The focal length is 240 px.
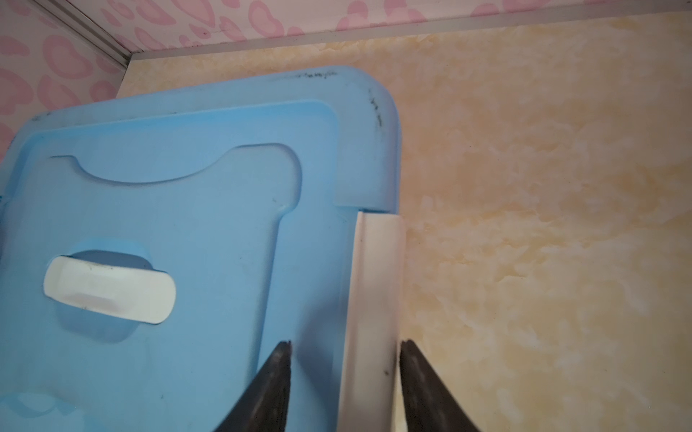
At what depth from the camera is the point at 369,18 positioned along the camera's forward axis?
1.181ft

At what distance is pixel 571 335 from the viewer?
20.8 cm

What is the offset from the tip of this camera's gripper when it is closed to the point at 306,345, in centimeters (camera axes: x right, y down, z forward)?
(-1.4, -0.2, 0.2)

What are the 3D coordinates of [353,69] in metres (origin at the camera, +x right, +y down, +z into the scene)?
(0.005, -0.066, 0.116)

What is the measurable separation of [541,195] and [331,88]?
0.774ft

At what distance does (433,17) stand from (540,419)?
44.2 centimetres

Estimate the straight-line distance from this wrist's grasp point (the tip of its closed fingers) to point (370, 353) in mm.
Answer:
20

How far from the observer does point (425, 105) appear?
298 millimetres

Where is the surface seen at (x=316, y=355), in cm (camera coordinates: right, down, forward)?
(-1.0, 5.0, 9.4)

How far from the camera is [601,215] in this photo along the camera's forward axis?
220 millimetres

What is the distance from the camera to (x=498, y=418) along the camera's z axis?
0.210m

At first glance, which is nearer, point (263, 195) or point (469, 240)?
point (263, 195)

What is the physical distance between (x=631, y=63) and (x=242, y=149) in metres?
0.378

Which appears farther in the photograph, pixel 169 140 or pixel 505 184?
pixel 505 184

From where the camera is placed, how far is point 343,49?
13.97 inches

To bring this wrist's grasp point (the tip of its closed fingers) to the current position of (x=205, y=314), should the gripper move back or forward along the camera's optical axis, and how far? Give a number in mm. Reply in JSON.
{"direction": "forward", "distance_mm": 24}

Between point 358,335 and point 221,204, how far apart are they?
95 millimetres

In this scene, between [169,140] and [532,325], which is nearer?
[169,140]

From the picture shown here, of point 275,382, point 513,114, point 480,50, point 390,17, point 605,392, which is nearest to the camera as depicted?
point 275,382

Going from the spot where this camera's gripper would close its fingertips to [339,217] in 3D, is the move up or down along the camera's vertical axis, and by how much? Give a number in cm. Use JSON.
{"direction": "up", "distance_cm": 5.0}

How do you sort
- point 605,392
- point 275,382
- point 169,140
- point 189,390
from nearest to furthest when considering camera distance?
point 275,382 → point 189,390 → point 169,140 → point 605,392

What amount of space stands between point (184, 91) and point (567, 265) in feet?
1.080

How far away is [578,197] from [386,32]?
30.2 centimetres

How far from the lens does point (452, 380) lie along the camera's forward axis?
0.226 meters

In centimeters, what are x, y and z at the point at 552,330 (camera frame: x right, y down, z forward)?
(18.3, 9.3, 21.2)

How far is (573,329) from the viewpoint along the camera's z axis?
0.208 meters

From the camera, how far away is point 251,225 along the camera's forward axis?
12.0cm
